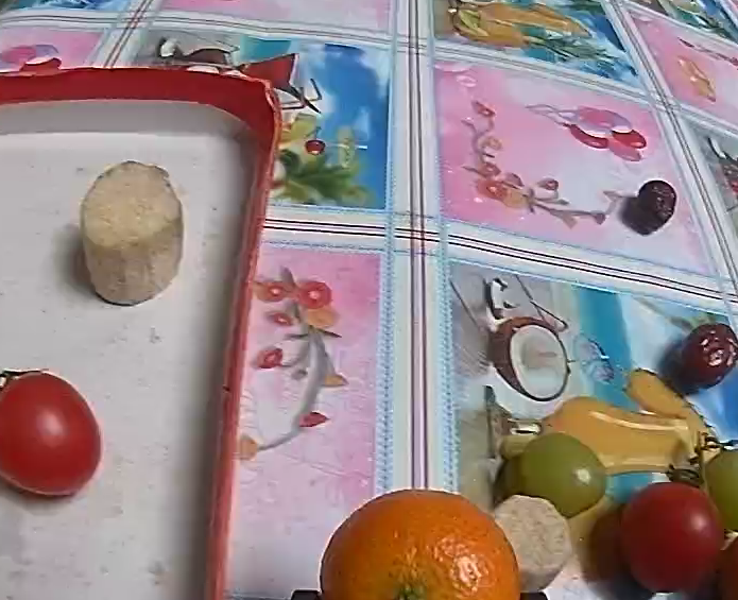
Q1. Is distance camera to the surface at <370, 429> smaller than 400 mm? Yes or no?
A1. Yes

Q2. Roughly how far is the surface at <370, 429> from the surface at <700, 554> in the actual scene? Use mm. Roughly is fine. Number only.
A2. 103

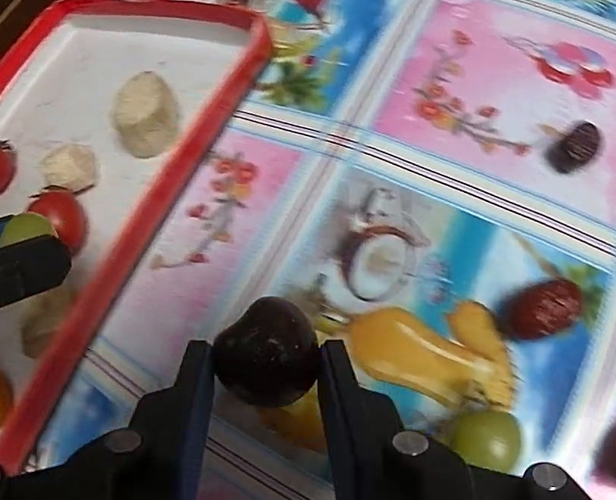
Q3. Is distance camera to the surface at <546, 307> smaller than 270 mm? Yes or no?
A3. Yes

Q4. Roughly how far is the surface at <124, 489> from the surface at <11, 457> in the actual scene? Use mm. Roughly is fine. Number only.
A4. 146

